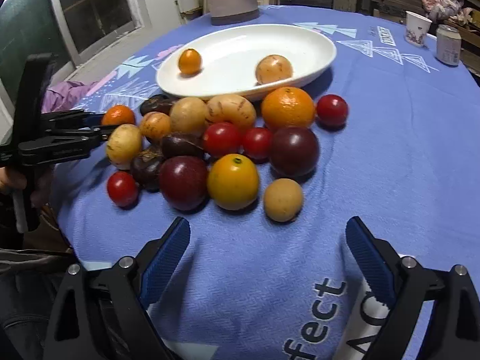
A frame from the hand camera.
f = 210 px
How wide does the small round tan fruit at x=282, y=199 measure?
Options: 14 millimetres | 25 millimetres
25 millimetres
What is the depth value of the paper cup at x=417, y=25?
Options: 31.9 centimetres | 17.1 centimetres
31.9 centimetres
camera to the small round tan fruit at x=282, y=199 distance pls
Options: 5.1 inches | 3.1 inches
5.1 inches
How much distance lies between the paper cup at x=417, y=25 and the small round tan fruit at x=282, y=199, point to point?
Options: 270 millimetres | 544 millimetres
544 millimetres
